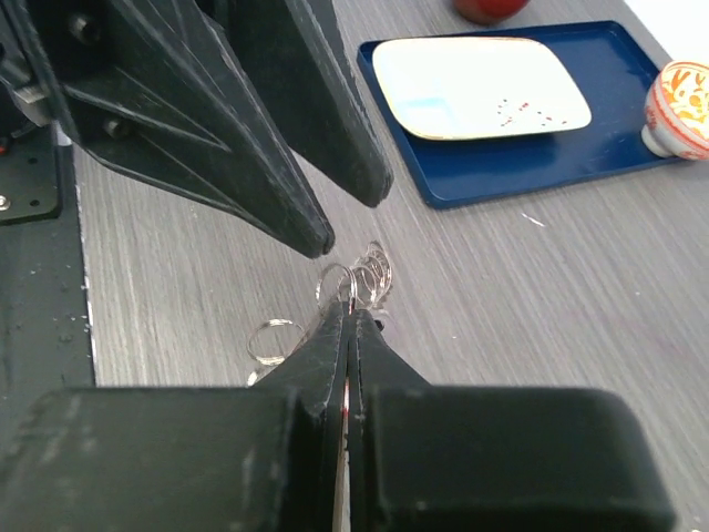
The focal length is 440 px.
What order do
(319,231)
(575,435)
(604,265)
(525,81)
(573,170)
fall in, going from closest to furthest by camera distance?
(575,435)
(319,231)
(604,265)
(573,170)
(525,81)

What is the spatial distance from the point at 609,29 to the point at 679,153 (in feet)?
0.71

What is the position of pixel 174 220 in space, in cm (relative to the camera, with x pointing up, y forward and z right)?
(3.5, 33.7, -14.2)

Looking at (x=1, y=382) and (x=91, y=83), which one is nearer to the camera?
(x=91, y=83)

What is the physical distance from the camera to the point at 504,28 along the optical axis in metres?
0.52

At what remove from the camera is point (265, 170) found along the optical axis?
10.9 centimetres

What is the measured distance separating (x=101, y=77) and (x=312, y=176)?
26.7 centimetres

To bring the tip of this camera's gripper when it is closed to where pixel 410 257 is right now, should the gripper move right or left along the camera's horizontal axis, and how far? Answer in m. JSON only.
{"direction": "right", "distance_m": 0.047}

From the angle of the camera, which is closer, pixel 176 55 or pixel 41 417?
pixel 41 417

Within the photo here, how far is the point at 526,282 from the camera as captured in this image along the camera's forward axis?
0.37 metres

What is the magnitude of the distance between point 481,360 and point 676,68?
37.4 cm

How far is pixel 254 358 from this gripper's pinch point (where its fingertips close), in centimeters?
17.2

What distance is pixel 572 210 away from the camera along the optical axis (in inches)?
16.12

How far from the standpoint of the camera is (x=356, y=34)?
1.533ft

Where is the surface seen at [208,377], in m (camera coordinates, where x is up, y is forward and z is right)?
(-0.075, 0.290, -0.099)

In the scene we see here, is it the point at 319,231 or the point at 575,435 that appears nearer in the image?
the point at 575,435

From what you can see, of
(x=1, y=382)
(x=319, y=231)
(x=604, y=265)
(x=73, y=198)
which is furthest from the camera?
(x=604, y=265)

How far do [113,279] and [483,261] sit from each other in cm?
28.8

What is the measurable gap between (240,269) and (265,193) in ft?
0.73

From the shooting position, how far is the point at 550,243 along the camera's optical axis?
38.8cm

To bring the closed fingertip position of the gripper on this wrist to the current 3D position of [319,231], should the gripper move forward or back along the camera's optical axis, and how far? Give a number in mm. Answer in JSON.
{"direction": "back", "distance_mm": 29}

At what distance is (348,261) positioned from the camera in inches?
13.62

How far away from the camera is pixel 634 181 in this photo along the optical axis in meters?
0.44

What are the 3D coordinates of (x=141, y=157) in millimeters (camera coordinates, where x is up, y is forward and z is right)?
(33, 131, -65)

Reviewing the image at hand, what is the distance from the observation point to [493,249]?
0.38m

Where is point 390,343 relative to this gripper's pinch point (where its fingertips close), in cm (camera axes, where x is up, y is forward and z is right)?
(-3.9, 17.3, 2.8)

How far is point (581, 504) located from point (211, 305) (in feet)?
1.01
